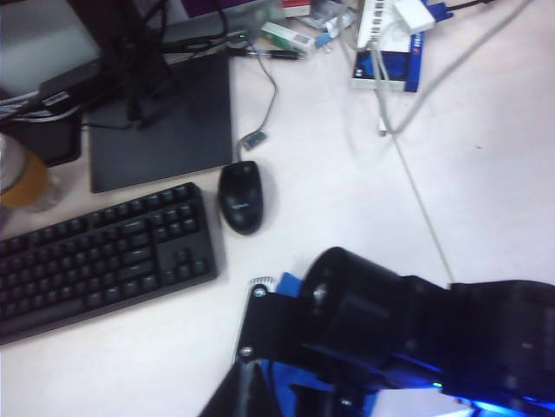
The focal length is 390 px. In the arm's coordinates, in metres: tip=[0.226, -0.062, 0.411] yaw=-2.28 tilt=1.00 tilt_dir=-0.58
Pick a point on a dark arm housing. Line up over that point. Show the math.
Dark arm housing: pixel (407, 330)
Spot straight below the gripper: (329, 402)
Gap right in the image ≈ 0.051 m
Gap up in the image ≈ 0.030 m
Image right, in the arm's axes = (cos(yaw), sin(yaw)) = (cos(-2.28), sin(-2.28)) = (-0.651, -0.759)
Image up, in the arm's axes = (-sin(yaw), cos(yaw)) = (0.759, -0.651)
Move = gap right × image right + gap up × image up = 0.051 × (-0.651, -0.759) + 0.030 × (0.759, -0.651) = (-0.010, -0.058) m
Goal = tip + move = (0.226, -0.062) + (-0.010, -0.058) = (0.216, -0.120) m
Distance to move = √((-0.010)² + (-0.058)²) = 0.059 m
Already lined up (within 0.02 m)? 0.059 ≥ 0.02, so no
